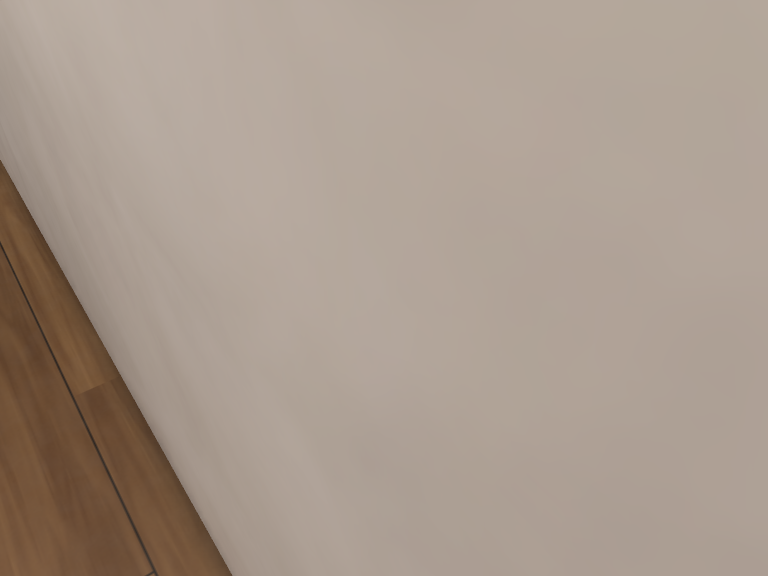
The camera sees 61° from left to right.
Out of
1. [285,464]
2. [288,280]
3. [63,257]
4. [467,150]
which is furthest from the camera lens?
[63,257]

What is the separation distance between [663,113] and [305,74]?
134 mm

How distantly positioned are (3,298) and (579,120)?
170.8 centimetres

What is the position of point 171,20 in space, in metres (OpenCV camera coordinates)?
(-0.099, -0.125, 0.306)

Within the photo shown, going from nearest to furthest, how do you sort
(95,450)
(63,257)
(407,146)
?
(407,146) < (95,450) < (63,257)

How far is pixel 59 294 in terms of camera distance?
1.569m

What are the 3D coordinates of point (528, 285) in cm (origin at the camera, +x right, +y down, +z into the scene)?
(3.7, -0.1, 16.6)

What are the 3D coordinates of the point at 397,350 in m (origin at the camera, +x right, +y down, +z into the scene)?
(0.005, 0.023, 0.243)

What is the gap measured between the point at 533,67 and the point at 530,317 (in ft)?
0.209

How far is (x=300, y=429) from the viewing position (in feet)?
1.292

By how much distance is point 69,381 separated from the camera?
53.84 inches

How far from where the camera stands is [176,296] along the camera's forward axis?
0.552m

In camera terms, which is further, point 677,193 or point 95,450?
point 95,450

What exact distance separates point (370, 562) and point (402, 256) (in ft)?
0.781

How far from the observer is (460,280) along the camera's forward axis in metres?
0.191

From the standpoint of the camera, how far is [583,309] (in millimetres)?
153

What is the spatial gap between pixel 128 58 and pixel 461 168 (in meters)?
0.300

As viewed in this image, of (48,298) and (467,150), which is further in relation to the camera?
(48,298)

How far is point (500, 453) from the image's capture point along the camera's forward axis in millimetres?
210

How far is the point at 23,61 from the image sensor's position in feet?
2.521

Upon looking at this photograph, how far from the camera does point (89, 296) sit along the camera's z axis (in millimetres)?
1270

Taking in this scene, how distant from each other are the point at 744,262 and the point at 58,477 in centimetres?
131.4

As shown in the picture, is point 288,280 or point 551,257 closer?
point 551,257
